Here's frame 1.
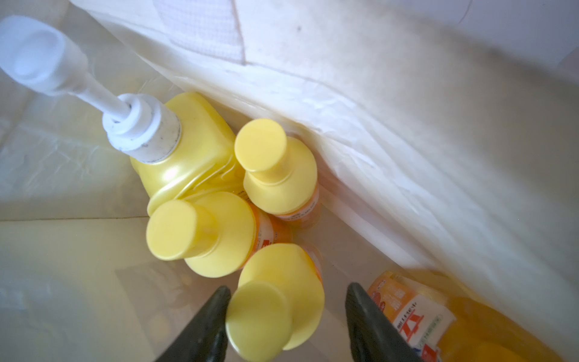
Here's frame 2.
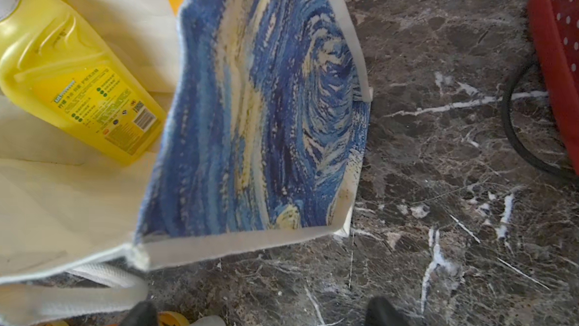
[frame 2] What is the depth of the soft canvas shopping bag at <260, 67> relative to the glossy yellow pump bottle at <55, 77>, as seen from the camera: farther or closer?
closer
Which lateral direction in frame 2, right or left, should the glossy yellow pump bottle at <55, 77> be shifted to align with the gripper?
right
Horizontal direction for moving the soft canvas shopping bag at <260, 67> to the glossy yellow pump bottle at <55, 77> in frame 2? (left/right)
left
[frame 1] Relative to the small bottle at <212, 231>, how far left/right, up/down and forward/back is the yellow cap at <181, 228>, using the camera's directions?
1.0 centimeters to the left, 0.5 centimeters up, 1.3 centimeters back
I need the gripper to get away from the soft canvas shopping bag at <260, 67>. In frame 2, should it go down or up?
down
